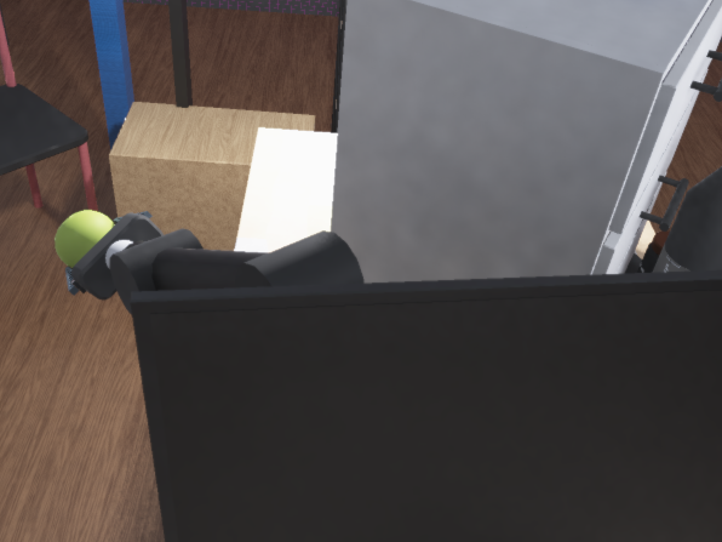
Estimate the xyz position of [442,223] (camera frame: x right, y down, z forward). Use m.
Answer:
(0.081, -0.047, 0.778)

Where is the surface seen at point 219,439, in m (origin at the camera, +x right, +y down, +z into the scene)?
(-0.085, 0.102, 0.469)

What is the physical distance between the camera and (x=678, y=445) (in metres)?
0.552

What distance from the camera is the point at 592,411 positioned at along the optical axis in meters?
0.510

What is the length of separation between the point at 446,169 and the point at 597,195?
0.470 feet

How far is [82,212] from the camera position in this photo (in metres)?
1.030

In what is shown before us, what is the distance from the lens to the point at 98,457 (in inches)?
77.14

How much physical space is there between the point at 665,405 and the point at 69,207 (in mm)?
2562

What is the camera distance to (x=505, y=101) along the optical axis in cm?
67.3

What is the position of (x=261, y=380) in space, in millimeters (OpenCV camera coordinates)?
(-57, 62, 441)

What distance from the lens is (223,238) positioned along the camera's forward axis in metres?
2.333

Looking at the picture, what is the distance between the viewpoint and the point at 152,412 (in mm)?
445

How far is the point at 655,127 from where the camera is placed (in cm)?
64.2

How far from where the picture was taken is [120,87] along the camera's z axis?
253.8cm
